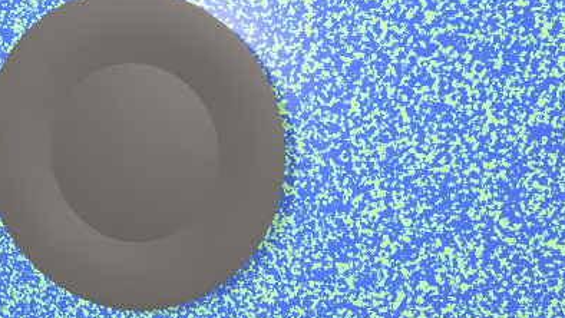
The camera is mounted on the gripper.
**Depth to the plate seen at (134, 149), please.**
approx. 38.7 centimeters

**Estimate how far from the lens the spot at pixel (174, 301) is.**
approx. 37.7 centimeters

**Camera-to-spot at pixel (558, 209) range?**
approx. 35.7 centimeters

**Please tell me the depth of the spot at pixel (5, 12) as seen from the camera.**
approx. 39.7 centimeters

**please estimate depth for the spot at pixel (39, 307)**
approx. 41.2 centimeters

